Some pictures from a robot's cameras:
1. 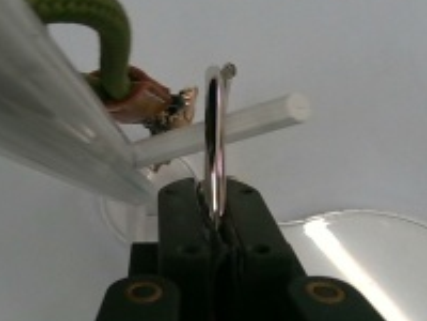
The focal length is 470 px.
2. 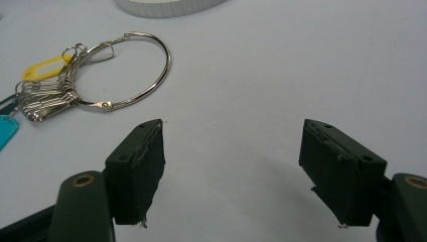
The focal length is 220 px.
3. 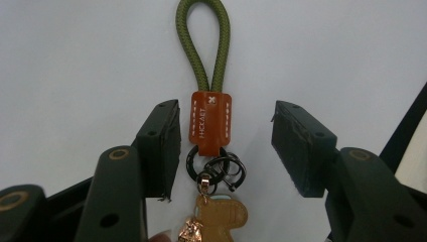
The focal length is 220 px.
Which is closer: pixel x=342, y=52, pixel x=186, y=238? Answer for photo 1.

pixel x=186, y=238

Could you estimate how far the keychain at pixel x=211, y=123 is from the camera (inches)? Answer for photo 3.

5.3 inches

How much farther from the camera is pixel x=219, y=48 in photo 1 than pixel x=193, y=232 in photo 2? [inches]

6.7 inches

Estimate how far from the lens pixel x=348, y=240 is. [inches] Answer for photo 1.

10.2 inches

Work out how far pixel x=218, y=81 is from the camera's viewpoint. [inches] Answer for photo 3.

5.6 inches

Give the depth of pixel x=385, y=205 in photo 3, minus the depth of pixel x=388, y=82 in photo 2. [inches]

-3.7 inches

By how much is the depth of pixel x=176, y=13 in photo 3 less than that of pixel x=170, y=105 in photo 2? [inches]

0.8 inches

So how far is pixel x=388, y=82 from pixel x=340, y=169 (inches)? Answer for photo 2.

4.5 inches

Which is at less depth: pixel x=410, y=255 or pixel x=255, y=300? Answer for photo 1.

pixel x=255, y=300

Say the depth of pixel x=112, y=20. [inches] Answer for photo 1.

3.5 inches

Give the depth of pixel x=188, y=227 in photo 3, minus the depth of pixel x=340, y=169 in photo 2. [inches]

2.9 inches

